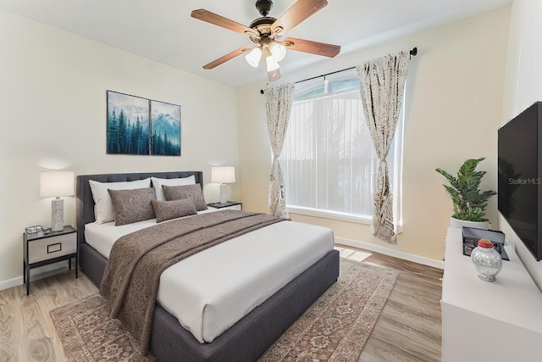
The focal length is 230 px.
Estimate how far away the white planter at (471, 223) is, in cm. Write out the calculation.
Edge pixels: (449, 222), (490, 227)
Real size ≈ 39.8 cm
Size in the image = √((490 − 449)² + (227 − 222)²) = 41 px
Depth = focal length × real size ÷ size in the image = 230 × 39.8 ÷ 41 = 223.3 cm
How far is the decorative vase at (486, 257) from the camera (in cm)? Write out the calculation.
Edge pixels: (478, 240), (495, 280)
Real size ≈ 23.7 cm
Size in the image = √((495 − 478)² + (280 − 240)²) = 43 px
Depth = focal length × real size ÷ size in the image = 230 × 23.7 ÷ 43 = 126.8 cm
